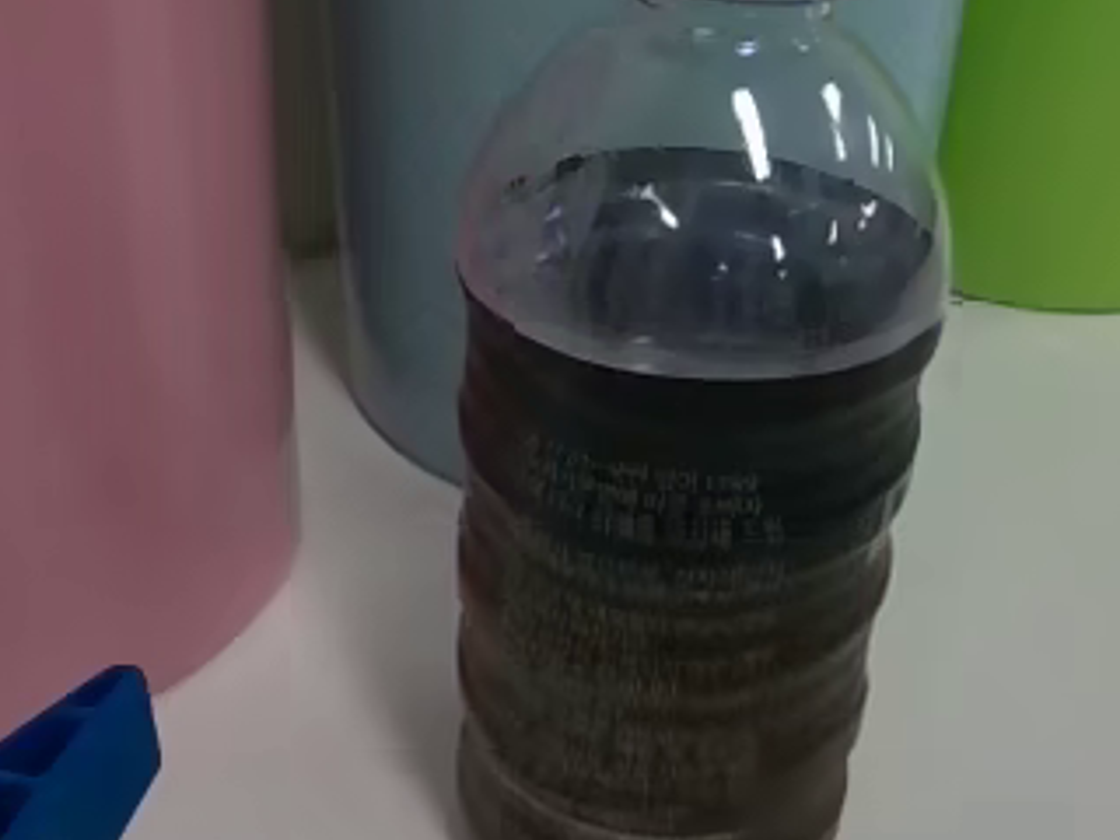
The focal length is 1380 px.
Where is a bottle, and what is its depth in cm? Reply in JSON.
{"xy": [708, 288], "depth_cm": 16.6}
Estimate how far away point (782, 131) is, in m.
0.17
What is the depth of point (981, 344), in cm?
41.3
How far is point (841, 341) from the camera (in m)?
0.17
